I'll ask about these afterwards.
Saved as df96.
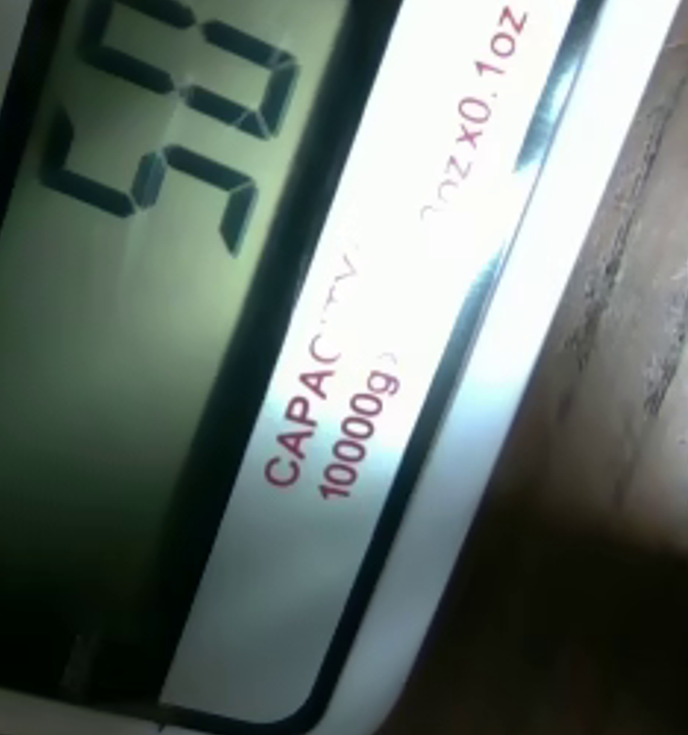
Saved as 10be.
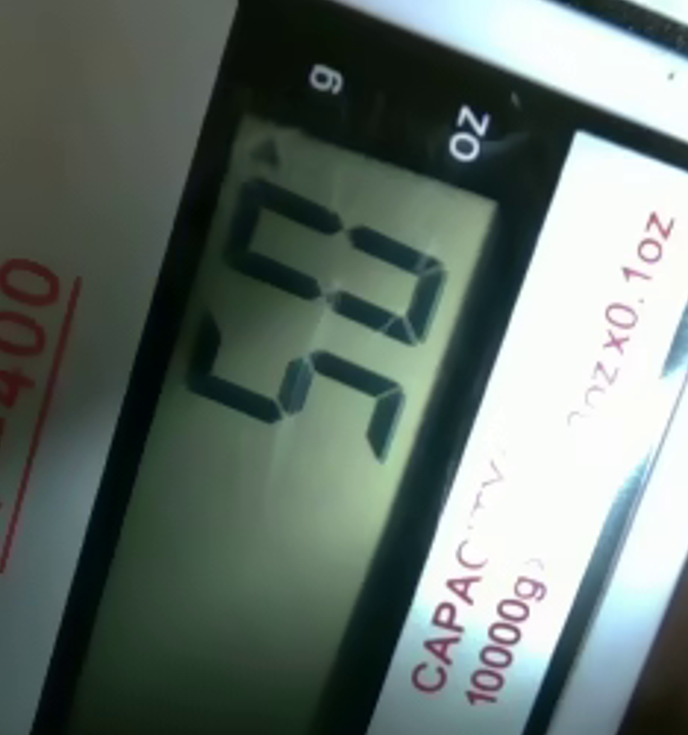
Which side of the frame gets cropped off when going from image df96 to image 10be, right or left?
Right
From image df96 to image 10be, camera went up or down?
Up
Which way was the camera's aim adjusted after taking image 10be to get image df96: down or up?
Down
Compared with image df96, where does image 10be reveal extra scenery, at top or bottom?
Top
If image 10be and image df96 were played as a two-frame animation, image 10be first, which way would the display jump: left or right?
Left
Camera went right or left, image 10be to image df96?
Right
